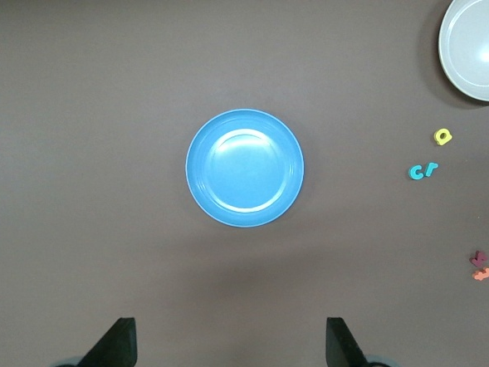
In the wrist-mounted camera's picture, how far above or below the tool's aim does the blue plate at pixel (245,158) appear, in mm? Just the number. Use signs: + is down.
-104
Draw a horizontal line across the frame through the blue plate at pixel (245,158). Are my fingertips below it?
yes
